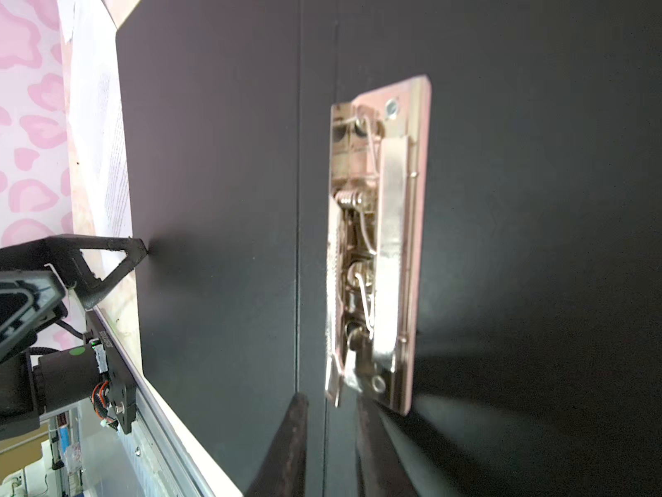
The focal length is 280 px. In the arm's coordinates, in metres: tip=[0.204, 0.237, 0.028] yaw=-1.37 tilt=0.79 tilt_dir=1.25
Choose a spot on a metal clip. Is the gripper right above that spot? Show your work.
Metal clip: pixel (379, 125)
Going straight down, the gripper lands at: (349, 390)
Gap right in the image ≈ 0.011 m
Gap up in the image ≈ 0.086 m
Image right, in the arm's axes = (cos(yaw), sin(yaw)) = (cos(-1.37), sin(-1.37)) = (0.199, -0.980)
Image up, in the arm's axes = (-sin(yaw), cos(yaw)) = (0.980, 0.199)
Move = gap right × image right + gap up × image up = 0.011 × (0.199, -0.980) + 0.086 × (0.980, 0.199) = (0.086, 0.006) m
Goal = tip + move = (0.204, 0.237) + (0.086, 0.006) = (0.290, 0.243) m
Distance to move = √(0.086² + 0.006²) = 0.086 m
Lined up (within 0.02 m)? 0.086 ≥ 0.02, so no
